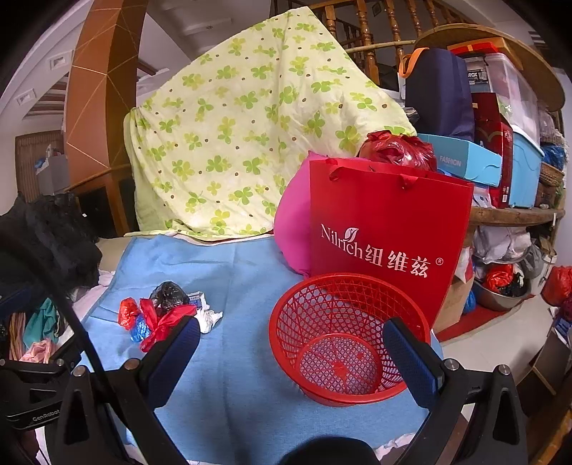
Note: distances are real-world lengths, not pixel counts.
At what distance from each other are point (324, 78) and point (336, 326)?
0.891 meters

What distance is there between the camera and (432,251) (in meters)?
0.306

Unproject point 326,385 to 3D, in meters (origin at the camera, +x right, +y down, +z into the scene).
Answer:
(0.063, 0.231, 0.327)

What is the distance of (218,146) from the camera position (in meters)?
1.010

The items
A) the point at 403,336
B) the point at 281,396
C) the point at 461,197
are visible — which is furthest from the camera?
the point at 281,396

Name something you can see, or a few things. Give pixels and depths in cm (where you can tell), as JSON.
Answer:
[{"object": "red paper bag", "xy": [386, 233], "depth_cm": 34.4}, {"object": "ribbon bow", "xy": [161, 322], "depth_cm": 37.8}, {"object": "red mesh basket", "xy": [343, 340]}, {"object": "shelves", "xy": [515, 215]}, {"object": "pink cushion", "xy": [291, 233], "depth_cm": 64.3}, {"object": "green clover quilt", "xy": [243, 136], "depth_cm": 100.8}]

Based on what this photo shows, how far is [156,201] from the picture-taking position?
1.063 metres

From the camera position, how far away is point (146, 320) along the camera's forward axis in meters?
0.388

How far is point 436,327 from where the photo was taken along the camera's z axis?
2.676 ft

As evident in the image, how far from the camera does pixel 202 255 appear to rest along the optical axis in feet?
2.646

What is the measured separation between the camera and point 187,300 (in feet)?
1.546

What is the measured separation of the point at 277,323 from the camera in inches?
11.87

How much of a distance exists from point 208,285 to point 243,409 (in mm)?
398

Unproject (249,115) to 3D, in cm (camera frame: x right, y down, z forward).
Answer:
(-21.0, -70.6, 96.8)

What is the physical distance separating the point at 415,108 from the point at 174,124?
115.2 cm

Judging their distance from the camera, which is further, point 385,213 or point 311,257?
point 311,257

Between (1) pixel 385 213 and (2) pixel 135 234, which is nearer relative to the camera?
(1) pixel 385 213

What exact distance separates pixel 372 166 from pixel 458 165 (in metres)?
0.281
